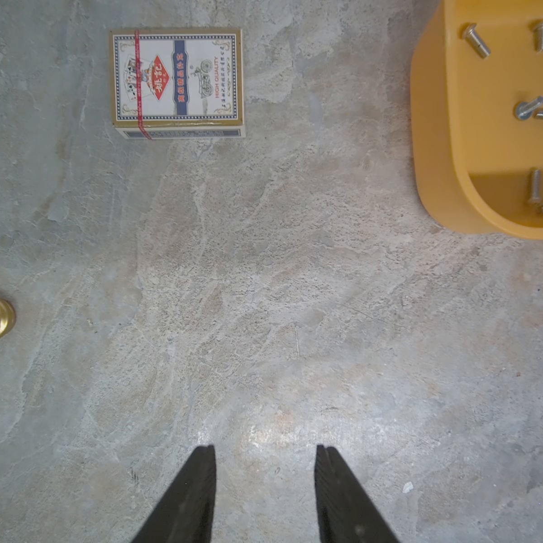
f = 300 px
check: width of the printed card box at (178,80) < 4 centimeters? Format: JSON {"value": false}
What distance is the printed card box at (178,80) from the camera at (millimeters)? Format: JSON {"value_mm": 199}
